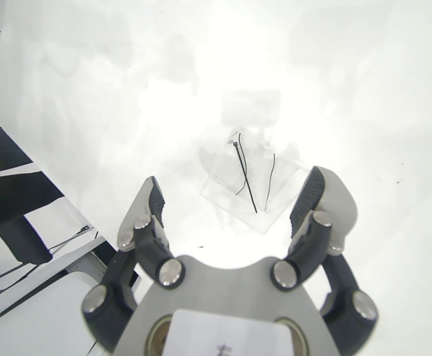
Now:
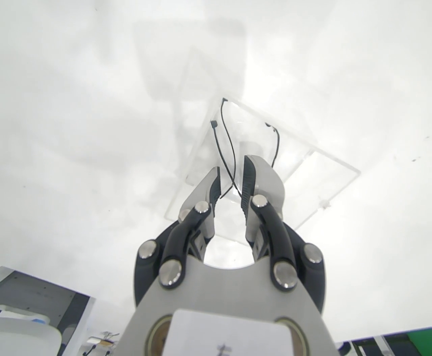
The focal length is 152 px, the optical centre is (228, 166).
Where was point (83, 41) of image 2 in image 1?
[180, 105]
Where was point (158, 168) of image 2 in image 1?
[199, 170]
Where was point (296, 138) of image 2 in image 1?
[286, 159]
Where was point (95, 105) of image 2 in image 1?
[176, 132]
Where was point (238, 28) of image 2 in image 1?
[250, 101]
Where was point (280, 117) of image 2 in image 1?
[275, 145]
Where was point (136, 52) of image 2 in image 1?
[201, 110]
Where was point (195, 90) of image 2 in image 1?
[226, 127]
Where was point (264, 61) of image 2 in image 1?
[264, 115]
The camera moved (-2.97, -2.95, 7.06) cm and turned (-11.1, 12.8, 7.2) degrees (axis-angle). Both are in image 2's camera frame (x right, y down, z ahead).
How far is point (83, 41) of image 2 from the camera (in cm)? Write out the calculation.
Same point in image 1: (180, 105)
Lens distortion: small
Corrected for the turn = (180, 105) rotated by (11.1, -12.8, -7.2) degrees = (119, 68)
Parallax in x = 119 - 83 = 36 px
Pixels from centre = 119 - 228 = -109 px
Depth = (focal length * move right - pixels from centre * move ahead) / parallax = (152 * (-2.97) - (-109) * 7.06) / 36 = (-451.44 - (-769.54)) / 36 = 318.1 / 36 = 8.8 cm
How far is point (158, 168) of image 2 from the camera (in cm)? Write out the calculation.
Same point in image 1: (199, 170)
Lens distortion: small
Corrected for the turn = (199, 170) rotated by (11.1, -12.8, -7.2) degrees = (160, 146)
Parallax in y = 146 - 168 = -22 px
Pixels from centre = 146 - 166 = -20 px
Depth = (focal length * move down - pixels from centre * move ahead) / parallax = (152 * (-2.95) - (-20) * 7.06) / (-22) = (-448.4 - (-141.2)) / (-22) = -307.2 / (-22) = 14.0 cm
